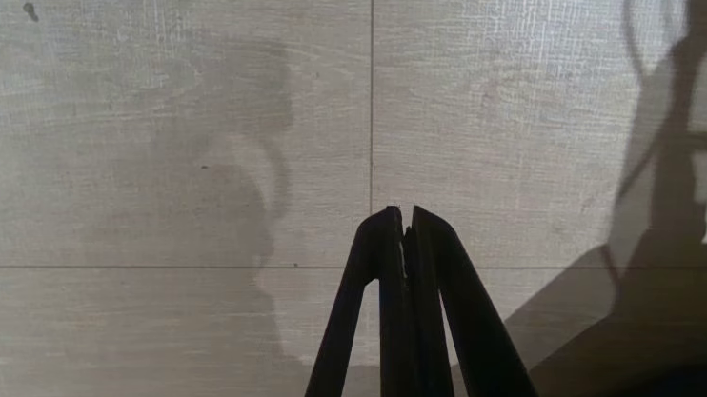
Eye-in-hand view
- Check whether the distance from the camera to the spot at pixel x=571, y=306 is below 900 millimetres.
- yes
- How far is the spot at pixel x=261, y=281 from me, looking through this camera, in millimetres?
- Depth: 465 millimetres.
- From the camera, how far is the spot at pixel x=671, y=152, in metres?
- Roughly 0.430 metres from the viewpoint.
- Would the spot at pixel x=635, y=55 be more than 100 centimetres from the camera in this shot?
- no
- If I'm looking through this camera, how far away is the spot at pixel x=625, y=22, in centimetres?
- Estimated at 40.4 centimetres.
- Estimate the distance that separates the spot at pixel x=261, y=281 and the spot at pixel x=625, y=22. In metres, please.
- roughly 0.305 metres
